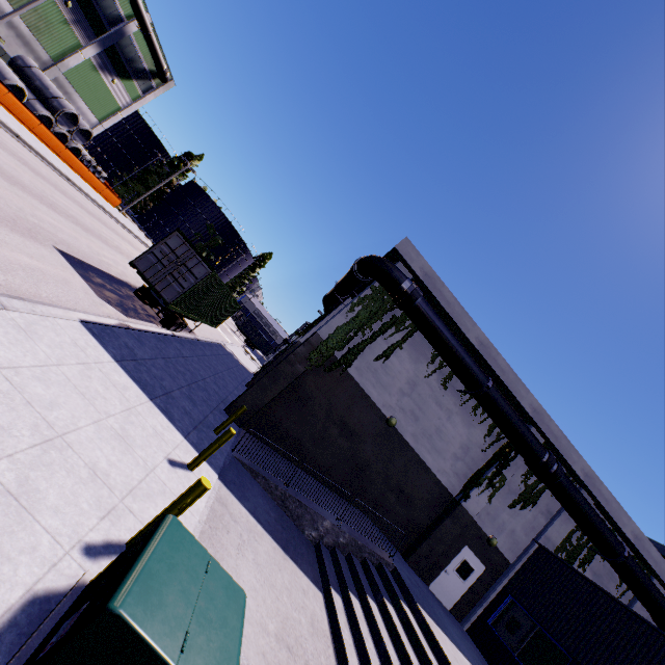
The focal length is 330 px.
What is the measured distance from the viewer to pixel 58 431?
472 cm

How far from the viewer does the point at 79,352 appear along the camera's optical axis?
686cm

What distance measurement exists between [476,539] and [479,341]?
9.03m

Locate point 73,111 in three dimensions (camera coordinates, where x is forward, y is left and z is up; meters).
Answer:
(28.12, 21.93, 18.68)

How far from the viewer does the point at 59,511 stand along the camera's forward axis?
3811mm

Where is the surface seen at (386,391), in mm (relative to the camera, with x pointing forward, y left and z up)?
(15094, -2429, -2665)

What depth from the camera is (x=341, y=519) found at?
1187 centimetres

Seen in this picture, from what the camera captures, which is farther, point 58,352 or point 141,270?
point 141,270

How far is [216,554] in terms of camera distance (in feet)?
19.3

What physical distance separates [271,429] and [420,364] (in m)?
7.29

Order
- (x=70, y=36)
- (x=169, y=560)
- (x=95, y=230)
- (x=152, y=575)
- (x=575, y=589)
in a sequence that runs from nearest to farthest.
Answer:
1. (x=152, y=575)
2. (x=169, y=560)
3. (x=575, y=589)
4. (x=95, y=230)
5. (x=70, y=36)

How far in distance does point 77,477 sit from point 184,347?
11872 mm

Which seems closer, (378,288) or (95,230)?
(378,288)

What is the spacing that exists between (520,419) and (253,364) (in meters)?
34.0

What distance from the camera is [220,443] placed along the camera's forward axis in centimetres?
736

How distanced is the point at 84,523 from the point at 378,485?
502 inches

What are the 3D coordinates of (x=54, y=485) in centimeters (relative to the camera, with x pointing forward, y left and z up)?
(400, 335, -185)

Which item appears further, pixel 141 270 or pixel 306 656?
pixel 141 270

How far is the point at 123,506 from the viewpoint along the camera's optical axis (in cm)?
472

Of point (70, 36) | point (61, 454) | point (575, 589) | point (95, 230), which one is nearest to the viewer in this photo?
point (61, 454)

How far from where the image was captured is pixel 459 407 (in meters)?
15.7

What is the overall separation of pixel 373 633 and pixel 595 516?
12.8 m

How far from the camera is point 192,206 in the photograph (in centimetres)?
5756
